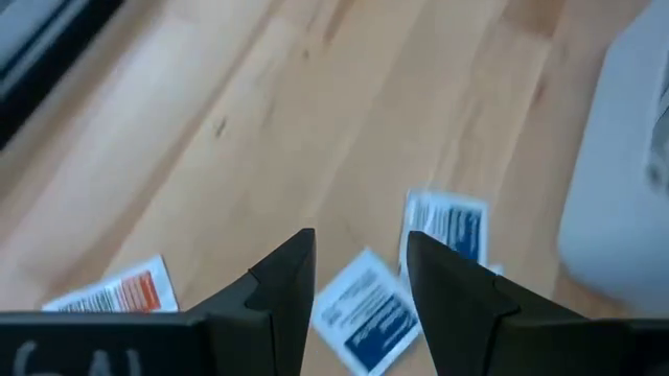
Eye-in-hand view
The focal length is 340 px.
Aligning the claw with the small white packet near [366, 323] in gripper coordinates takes 0.5cm right and 7.1cm down.
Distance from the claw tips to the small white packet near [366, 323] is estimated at 8.6cm.
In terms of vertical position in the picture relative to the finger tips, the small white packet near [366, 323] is further down.
